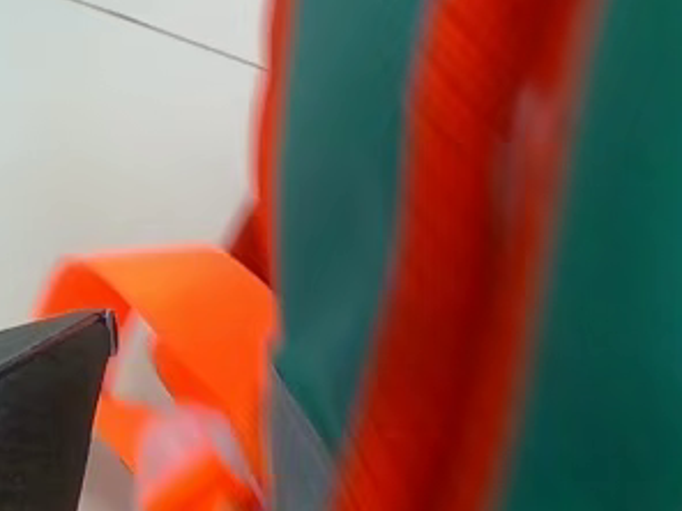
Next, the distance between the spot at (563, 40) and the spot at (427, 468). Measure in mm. 38
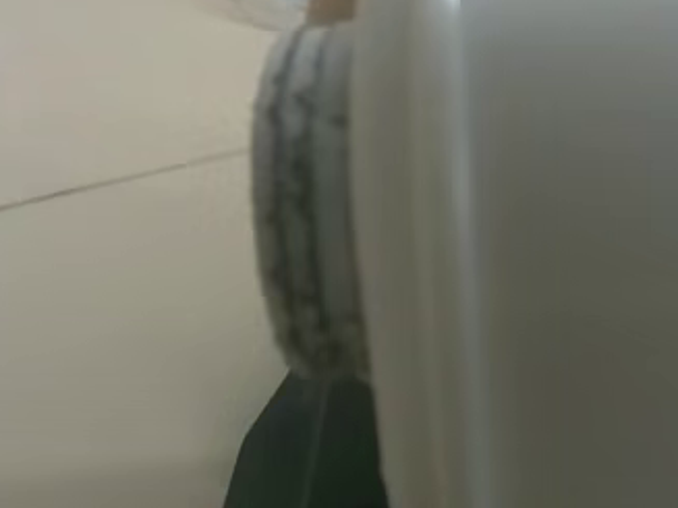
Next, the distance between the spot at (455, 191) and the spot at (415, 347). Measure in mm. 11
